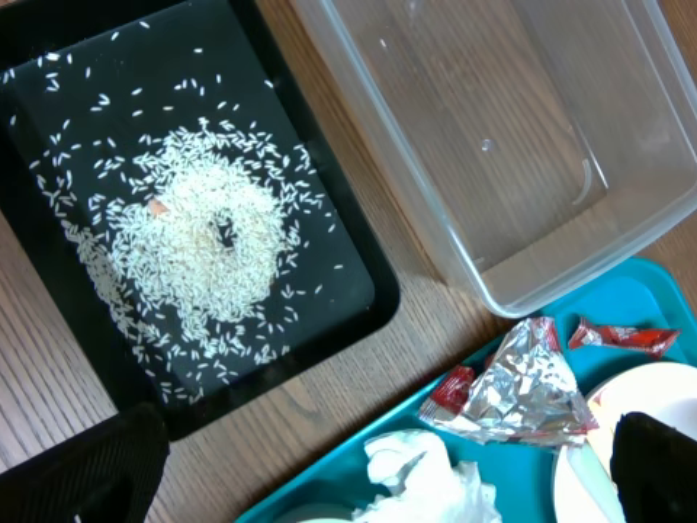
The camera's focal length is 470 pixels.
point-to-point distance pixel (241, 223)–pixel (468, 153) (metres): 0.176
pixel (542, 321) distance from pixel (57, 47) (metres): 0.378
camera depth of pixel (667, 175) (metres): 0.305
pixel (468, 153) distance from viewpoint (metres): 0.357
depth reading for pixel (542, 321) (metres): 0.332
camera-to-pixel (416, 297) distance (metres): 0.352
